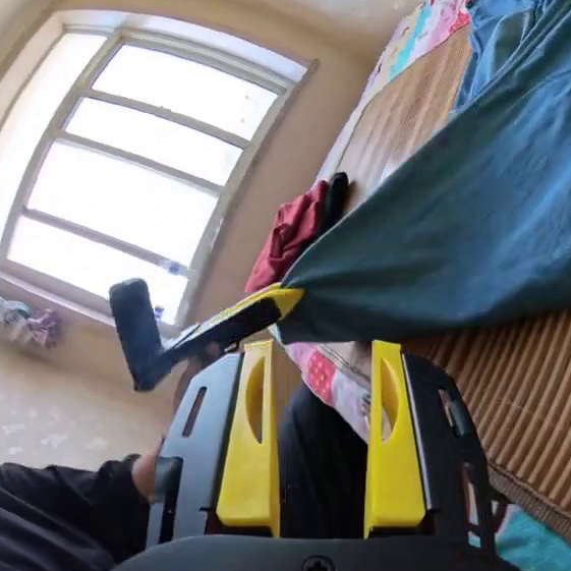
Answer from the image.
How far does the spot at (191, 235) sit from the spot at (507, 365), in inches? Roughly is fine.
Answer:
The distance is about 74 inches.
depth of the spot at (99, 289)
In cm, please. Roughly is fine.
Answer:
I'd say 171 centimetres.
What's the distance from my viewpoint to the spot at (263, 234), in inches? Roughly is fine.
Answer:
68 inches or so.
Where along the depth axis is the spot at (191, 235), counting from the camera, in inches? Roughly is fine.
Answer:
That's 72 inches.
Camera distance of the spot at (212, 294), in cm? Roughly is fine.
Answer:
It's 172 centimetres away.
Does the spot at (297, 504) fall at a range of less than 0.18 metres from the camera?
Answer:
no
